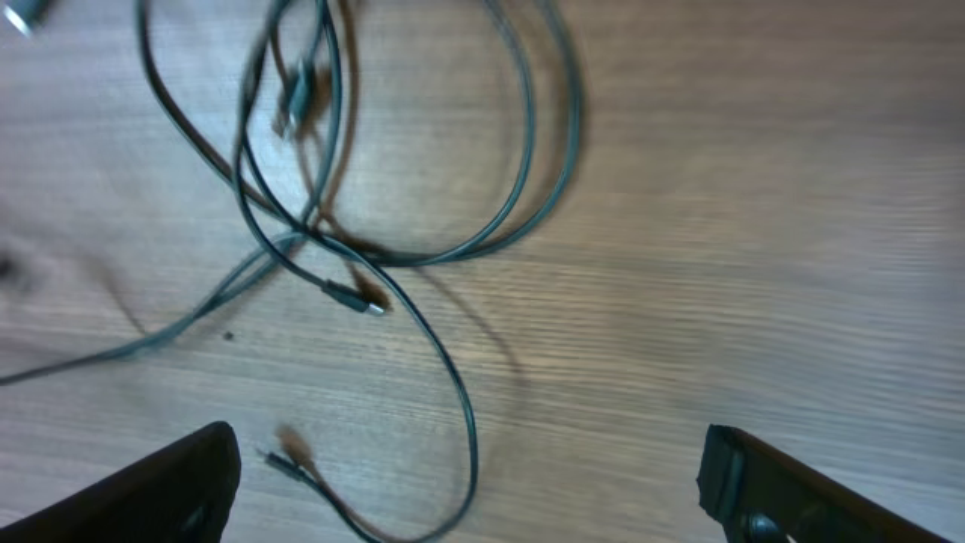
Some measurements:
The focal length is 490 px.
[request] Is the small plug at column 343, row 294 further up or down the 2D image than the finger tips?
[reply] The small plug at column 343, row 294 is further up in the 2D image.
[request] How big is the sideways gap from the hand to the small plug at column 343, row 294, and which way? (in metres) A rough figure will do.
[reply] Estimate: 0.07 m left.
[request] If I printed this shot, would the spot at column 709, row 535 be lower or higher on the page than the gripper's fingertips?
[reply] The spot at column 709, row 535 is lower in the shot.
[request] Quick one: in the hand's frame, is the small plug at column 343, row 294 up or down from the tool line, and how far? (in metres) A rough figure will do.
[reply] Shift 0.04 m down.
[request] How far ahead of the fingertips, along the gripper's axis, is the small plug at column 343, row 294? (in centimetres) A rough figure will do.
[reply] Looks like 14 cm.
